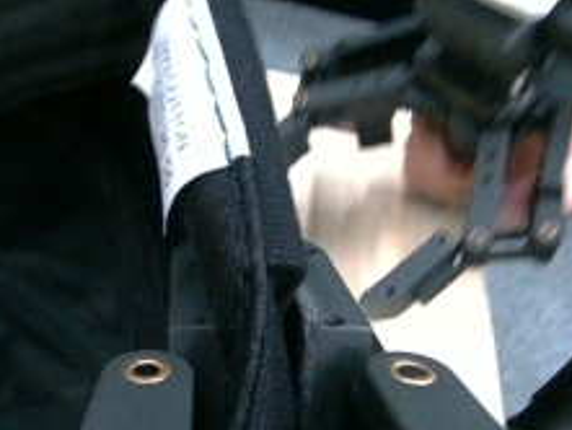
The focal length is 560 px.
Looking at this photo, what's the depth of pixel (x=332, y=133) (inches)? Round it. 14 in
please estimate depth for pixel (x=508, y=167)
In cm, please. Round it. 23 cm
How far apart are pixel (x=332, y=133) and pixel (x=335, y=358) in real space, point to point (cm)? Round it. 29 cm
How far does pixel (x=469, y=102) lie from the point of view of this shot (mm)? 230 mm
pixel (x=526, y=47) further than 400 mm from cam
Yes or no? no
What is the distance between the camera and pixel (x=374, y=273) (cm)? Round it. 31 cm
